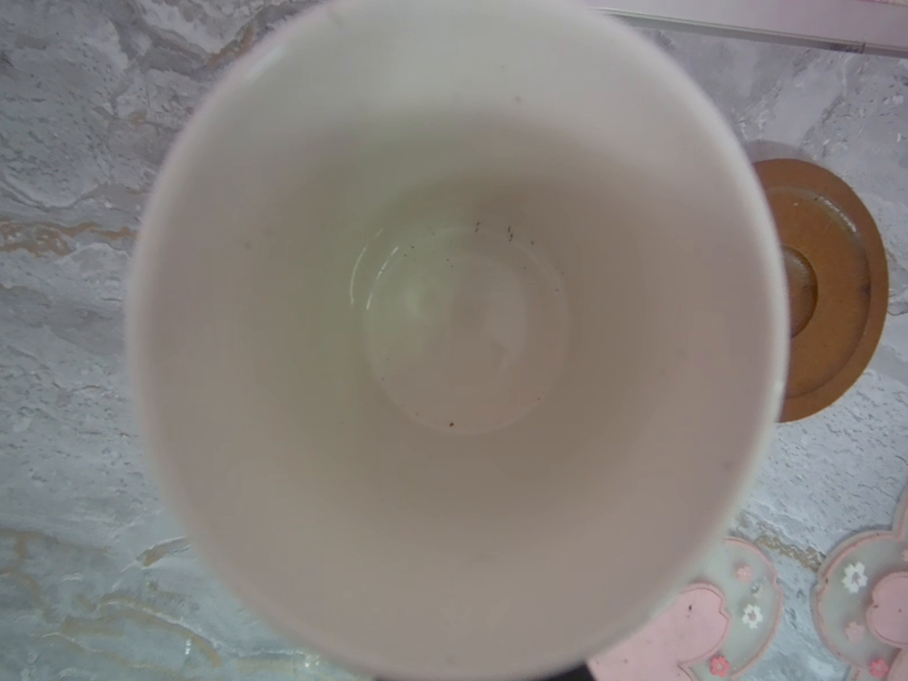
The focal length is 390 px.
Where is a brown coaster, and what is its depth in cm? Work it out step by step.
Pixel: (834, 255)
Opposite edges: (815, 165), (839, 397)
Size in pixels = sqrt((839 - 815)**2 + (397 - 165)**2) = 233 px
Physical size ~ 9.9 cm
Depth = focal length * physical size / size in pixels = 390 * 9.9 / 233 = 16.6 cm
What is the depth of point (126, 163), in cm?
14.9
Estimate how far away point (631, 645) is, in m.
0.18
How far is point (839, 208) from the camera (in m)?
0.17
